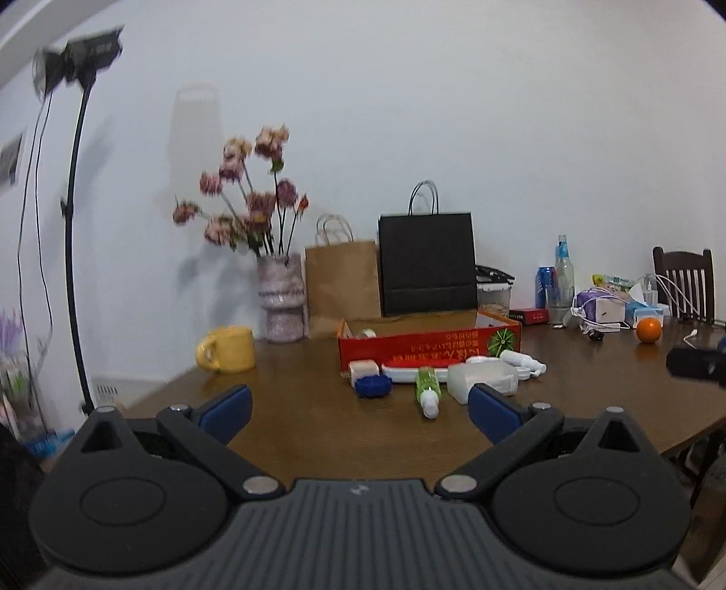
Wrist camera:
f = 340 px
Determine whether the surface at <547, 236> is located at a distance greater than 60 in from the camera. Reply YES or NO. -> NO.
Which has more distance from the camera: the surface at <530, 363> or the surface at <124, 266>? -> The surface at <124, 266>.
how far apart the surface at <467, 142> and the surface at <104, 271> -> 54.7 in.
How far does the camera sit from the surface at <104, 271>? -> 40.4 in.
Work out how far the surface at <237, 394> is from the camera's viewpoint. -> 4.9 in.
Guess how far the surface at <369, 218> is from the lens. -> 39.0 in.
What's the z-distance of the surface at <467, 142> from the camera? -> 37.7 in.
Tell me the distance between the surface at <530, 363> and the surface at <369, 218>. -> 25.9 in.
